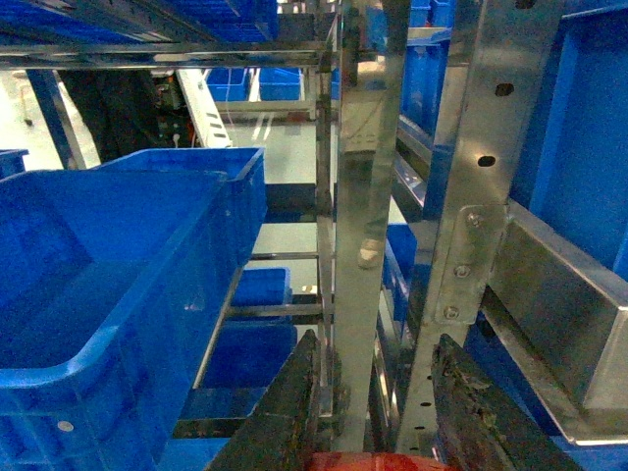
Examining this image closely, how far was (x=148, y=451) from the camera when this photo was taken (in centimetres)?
32.5

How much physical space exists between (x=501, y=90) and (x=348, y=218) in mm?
128

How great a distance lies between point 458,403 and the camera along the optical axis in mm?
78

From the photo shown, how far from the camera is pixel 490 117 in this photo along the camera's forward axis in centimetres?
26.2

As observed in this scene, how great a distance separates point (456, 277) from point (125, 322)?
0.859 ft

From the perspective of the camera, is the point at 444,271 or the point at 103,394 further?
the point at 444,271

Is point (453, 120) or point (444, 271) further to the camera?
point (444, 271)

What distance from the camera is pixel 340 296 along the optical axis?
1.046 feet

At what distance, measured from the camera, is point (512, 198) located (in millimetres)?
338

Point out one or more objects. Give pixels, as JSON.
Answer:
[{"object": "red block", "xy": [378, 461]}, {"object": "steel shelf", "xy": [363, 196]}]

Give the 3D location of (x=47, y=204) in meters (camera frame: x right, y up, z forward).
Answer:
(-0.435, 0.064, 0.628)

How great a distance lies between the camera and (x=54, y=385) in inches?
8.92

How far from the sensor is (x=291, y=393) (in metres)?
0.074

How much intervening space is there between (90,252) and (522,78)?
683 millimetres

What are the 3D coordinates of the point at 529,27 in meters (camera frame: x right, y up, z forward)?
(0.125, 0.129, 0.232)

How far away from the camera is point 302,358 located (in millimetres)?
84

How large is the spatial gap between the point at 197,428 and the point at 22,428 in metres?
0.176

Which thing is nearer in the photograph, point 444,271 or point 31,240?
point 444,271
